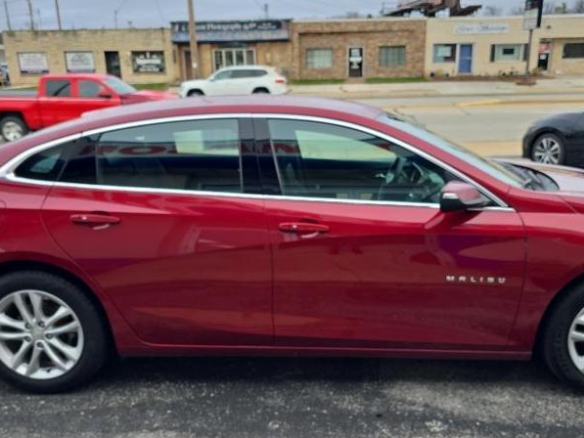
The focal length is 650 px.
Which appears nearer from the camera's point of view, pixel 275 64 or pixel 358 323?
pixel 358 323

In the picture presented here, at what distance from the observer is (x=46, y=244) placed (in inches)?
136

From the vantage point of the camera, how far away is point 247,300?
344 centimetres

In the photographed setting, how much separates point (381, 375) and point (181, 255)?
1385 mm

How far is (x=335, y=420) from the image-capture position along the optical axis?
10.8 feet

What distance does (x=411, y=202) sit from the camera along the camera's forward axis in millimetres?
3369

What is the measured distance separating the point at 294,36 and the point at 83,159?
141 ft

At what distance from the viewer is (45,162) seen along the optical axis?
3.60 metres

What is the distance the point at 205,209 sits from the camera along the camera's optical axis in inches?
134

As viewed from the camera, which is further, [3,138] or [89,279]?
[3,138]

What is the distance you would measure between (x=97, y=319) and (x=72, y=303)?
0.15 m

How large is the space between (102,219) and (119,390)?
40.3 inches

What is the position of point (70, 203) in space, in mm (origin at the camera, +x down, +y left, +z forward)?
(-77, 1168, 3474)

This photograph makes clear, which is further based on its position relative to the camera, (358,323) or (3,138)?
(3,138)

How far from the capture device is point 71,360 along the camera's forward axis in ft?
11.8

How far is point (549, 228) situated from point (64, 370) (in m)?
2.73

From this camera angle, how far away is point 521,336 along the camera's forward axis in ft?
11.1

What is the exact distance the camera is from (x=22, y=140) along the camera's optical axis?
3.75 meters

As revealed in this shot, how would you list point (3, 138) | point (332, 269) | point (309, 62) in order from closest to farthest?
point (332, 269) < point (3, 138) < point (309, 62)

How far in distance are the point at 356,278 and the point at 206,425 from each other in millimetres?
1090

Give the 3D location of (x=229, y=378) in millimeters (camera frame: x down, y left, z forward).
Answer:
(950, 372, 3800)

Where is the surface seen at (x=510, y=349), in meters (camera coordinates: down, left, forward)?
(0.70, -1.17, 3.42)

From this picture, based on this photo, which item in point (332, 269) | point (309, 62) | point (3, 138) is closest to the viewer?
point (332, 269)
